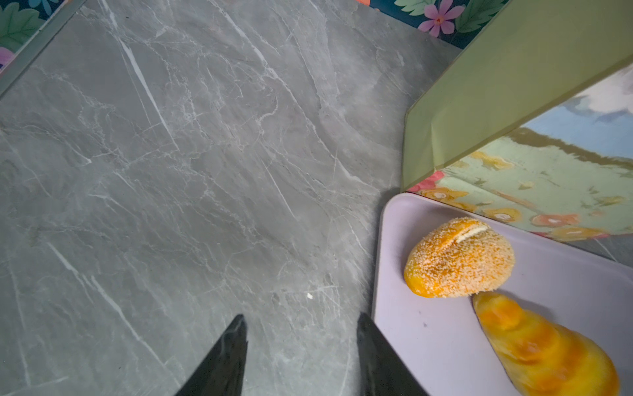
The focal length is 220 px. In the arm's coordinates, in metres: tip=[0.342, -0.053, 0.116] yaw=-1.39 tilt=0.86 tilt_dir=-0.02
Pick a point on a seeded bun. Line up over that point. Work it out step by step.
Seeded bun: pixel (460, 263)
Where the gripper would land: (273, 311)
Error right in the picture ≈ 0.149 m
Error up in the picture ≈ 0.034 m
Picture right, in the arm's axes = (cos(yaw), sin(yaw)) = (cos(-1.39), sin(-1.39)) = (0.180, -0.984)
Picture up, in the arm's axes = (-sin(yaw), cos(yaw)) = (0.984, 0.180)
Move = error right · picture right + error up · picture up = 0.149 · (0.180, -0.984) + 0.034 · (0.984, 0.180) = (0.060, -0.140) m
Goal = tip + move = (0.342, -0.053) + (0.060, -0.140) = (0.402, -0.193) m
Distance to move = √(0.060² + (-0.140)²) = 0.152 m
Lined up already (within 0.02 m)? 0.152 ≥ 0.02, so no
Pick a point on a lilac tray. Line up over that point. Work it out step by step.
Lilac tray: pixel (563, 282)
Where the gripper would land: (273, 311)
Error right in the picture ≈ 0.344 m
Error up in the picture ≈ 0.021 m
Picture right, in the arm's axes = (cos(yaw), sin(yaw)) = (cos(-1.39), sin(-1.39)) = (0.180, -0.984)
Picture up, in the arm's axes = (-sin(yaw), cos(yaw)) = (0.984, 0.180)
Move = error right · picture right + error up · picture up = 0.344 · (0.180, -0.984) + 0.021 · (0.984, 0.180) = (0.083, -0.335) m
Goal = tip + move = (0.342, -0.053) + (0.083, -0.335) = (0.425, -0.388) m
Distance to move = √(0.083² + (-0.335)²) = 0.345 m
Lined up already (within 0.02 m)? 0.345 ≥ 0.02, so no
